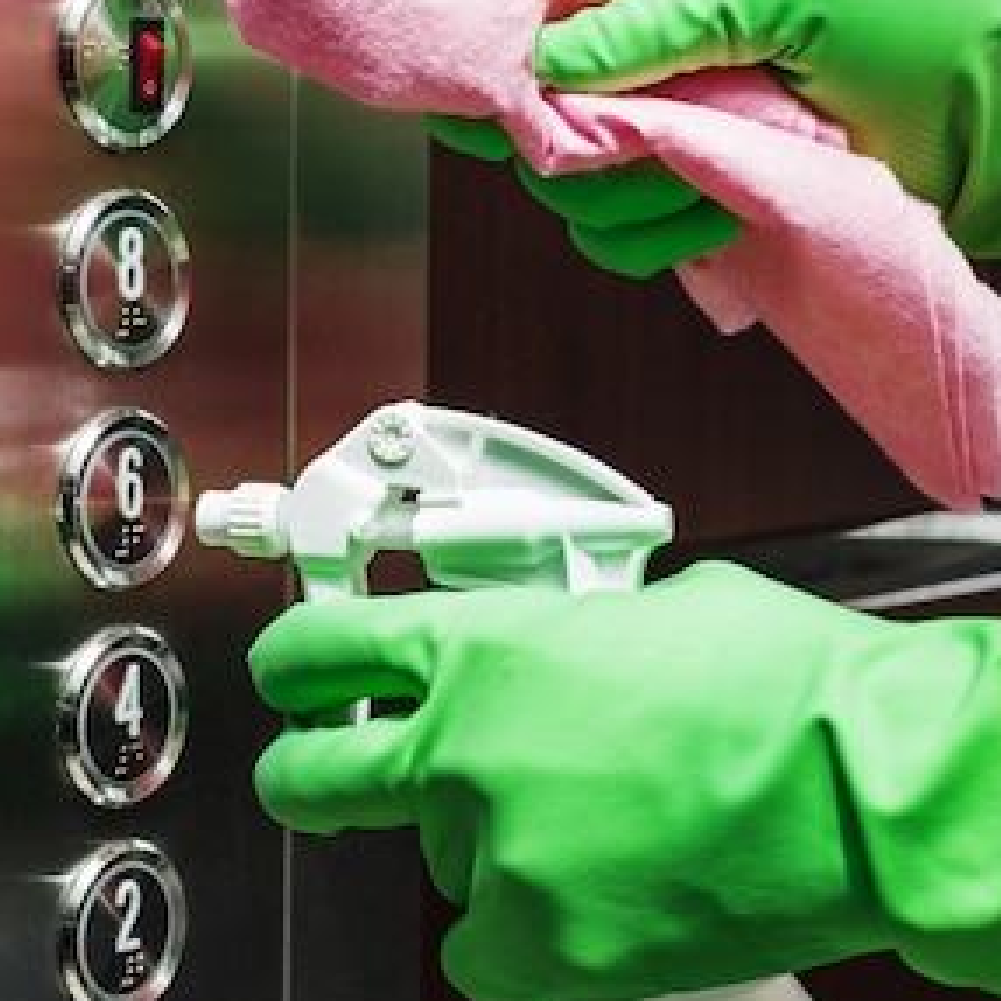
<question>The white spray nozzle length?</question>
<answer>It's about 3.8 inches long.</answer>
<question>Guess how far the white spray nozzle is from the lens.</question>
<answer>Depth: 35.4 inches.</answer>
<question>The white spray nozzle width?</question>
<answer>That'd be about 1.4 inches.</answer>
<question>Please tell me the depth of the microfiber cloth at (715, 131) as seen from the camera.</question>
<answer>Somewhere near 36.0 inches.</answer>
